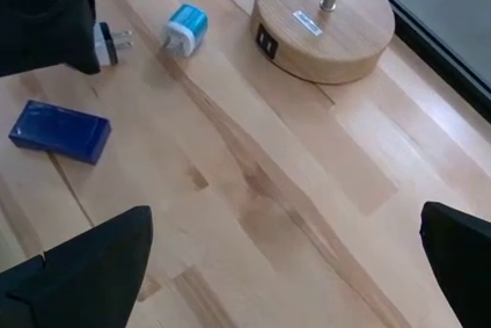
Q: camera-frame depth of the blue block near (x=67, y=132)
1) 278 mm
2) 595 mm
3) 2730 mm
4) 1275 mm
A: 1
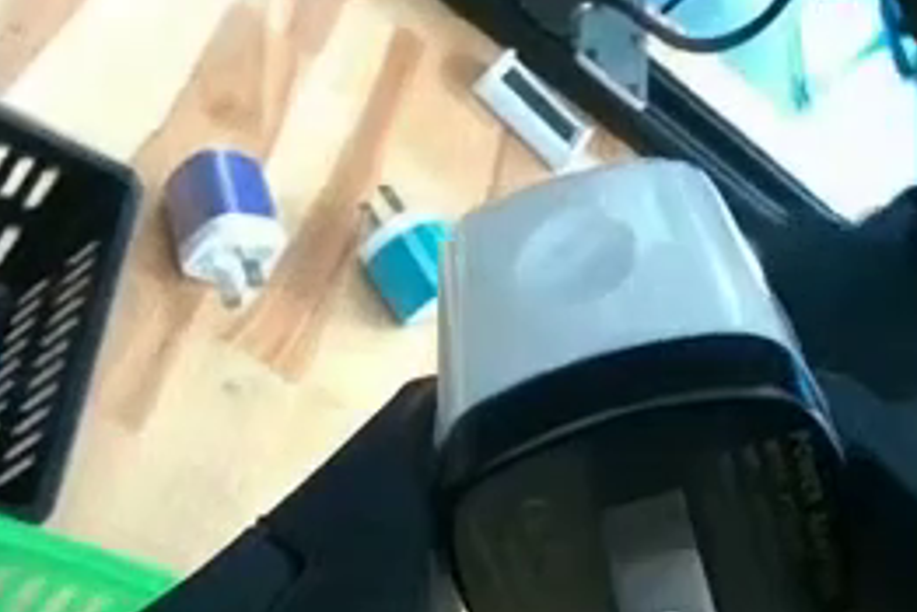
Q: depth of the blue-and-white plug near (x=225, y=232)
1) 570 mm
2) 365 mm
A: 2
